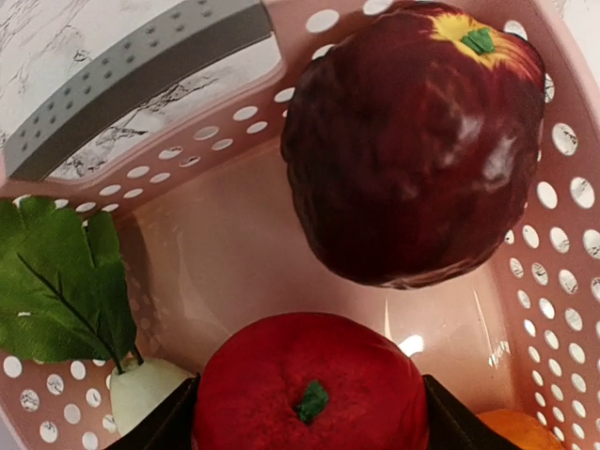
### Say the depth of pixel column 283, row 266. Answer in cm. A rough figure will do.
14 centimeters

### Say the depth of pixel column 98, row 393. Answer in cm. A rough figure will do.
11 centimeters

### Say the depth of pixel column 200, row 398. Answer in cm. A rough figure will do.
7 centimeters

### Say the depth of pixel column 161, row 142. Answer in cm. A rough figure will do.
9 centimeters

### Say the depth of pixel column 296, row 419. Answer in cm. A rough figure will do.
6 centimeters

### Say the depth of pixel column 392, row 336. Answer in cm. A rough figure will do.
13 centimeters

